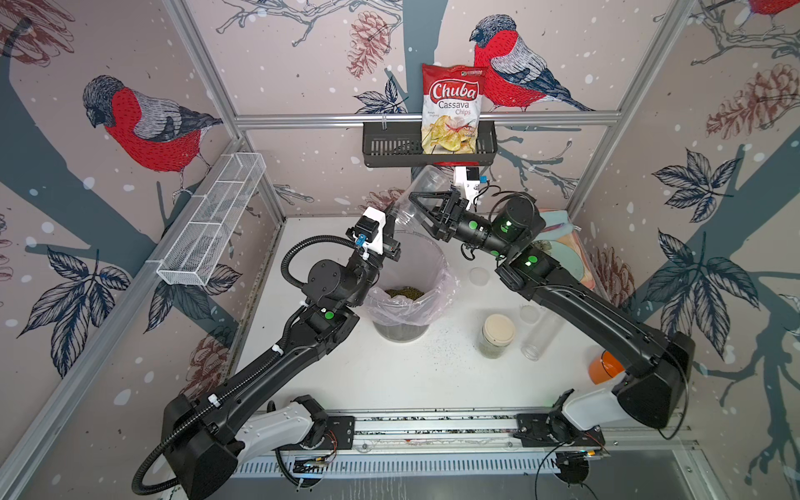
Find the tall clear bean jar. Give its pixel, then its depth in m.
(542, 328), 0.919 m
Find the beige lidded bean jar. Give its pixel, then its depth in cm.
(498, 330), 77.0 cm
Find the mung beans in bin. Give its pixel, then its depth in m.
(406, 291), 0.995 m
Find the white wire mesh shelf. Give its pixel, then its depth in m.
(225, 193), 0.872 m
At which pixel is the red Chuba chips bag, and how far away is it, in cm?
(451, 118), 88.3 cm
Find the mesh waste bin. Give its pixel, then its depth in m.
(398, 333), 0.849 m
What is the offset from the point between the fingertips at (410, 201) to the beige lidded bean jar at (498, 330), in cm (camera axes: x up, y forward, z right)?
-30.3, 18.9, 22.4
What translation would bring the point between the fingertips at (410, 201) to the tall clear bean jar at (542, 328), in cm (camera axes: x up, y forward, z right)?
-34.2, 33.7, 40.3
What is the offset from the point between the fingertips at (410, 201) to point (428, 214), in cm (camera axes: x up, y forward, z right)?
-2.9, -5.3, 3.1
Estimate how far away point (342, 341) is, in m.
0.540
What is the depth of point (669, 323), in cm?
81.1
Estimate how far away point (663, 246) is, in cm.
82.3
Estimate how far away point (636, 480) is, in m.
0.691
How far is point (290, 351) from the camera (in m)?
0.474
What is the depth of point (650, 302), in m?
0.876
